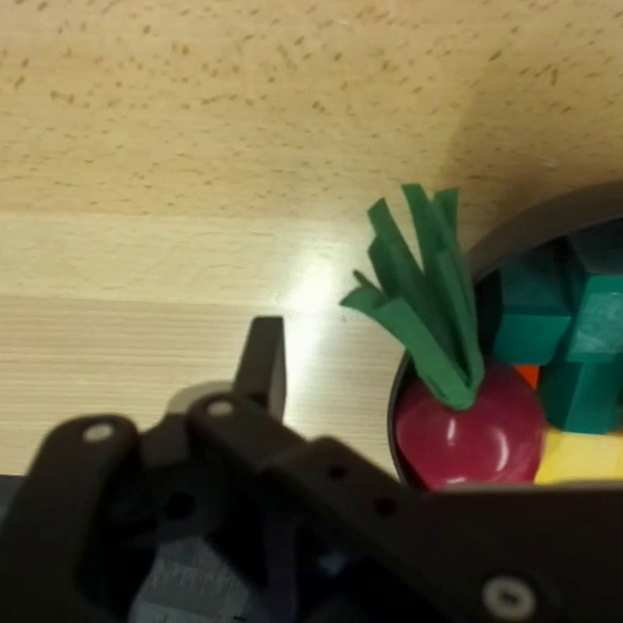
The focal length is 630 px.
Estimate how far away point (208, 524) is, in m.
0.115
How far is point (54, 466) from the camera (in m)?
0.096
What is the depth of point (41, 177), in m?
0.260
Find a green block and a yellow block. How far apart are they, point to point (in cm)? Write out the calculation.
Green block: pixel (534, 323), depth: about 20.7 cm
Yellow block: pixel (584, 457), depth: about 23.6 cm
Difference in the image plane: about 5.7 cm
Depth difference = 23.6 - 20.7 = 2.9 cm
Distance = sqrt(difference in the image plane^2 + depth difference^2) = sqrt(5.7^2 + 2.9^2) = 6.4 cm
